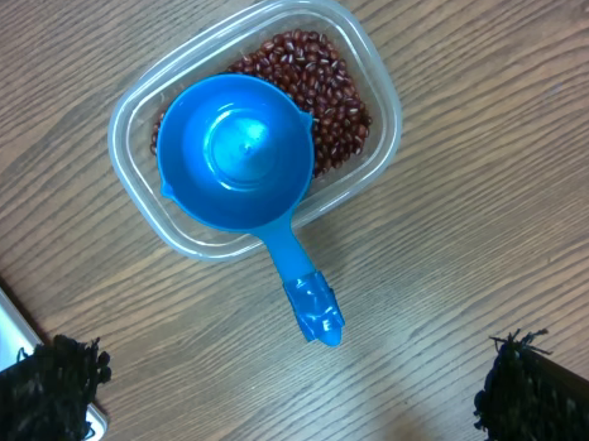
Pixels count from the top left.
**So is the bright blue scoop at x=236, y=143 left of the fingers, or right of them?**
left

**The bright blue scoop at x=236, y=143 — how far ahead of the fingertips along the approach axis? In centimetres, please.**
19.0 centimetres

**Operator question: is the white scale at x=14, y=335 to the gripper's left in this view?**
yes

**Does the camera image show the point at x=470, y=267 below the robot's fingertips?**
no

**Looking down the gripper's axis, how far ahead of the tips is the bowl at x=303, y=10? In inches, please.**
6.8 inches

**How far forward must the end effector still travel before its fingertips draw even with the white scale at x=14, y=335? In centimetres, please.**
16.4 centimetres

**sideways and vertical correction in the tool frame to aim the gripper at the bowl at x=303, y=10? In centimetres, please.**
right 0.3 centimetres and up 7.8 centimetres

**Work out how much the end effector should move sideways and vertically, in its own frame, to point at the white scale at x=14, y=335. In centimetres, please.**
left 21.1 centimetres and down 13.9 centimetres

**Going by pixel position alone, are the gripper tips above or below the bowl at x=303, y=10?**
below

